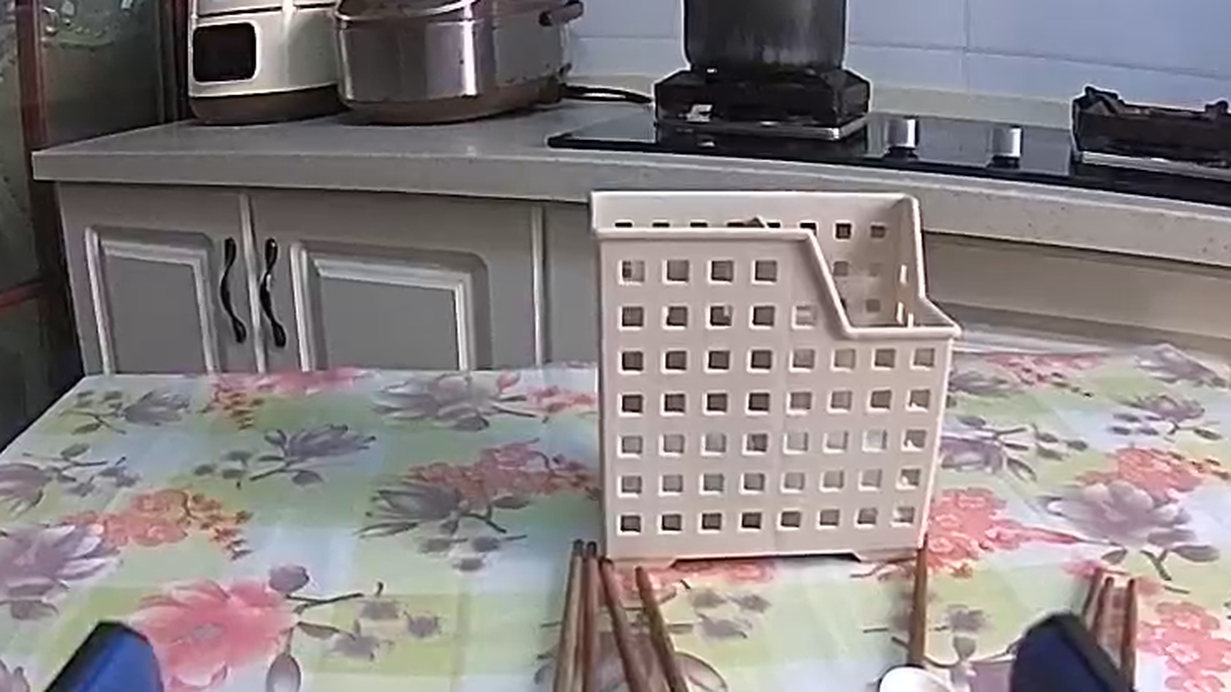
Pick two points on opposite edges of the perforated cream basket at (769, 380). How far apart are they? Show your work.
Physical span ≈ 14.4 cm
Edge pixels: (599, 378), (948, 372)
Span in pixels = √((948 − 599)² + (378 − 372)²) = 349 px
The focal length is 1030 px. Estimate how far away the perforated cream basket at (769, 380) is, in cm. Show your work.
Depth = focal length × physical span ÷ span in pixels = 1030 × 14.4 ÷ 349 = 42.5 cm
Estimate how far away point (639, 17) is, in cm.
148.9
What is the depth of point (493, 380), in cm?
65.6
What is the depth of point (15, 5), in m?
1.36
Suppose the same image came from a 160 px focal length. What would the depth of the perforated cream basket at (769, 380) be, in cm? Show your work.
Depth = focal length × physical span ÷ span in pixels = 160 × 14.4 ÷ 349 = 6.6 cm
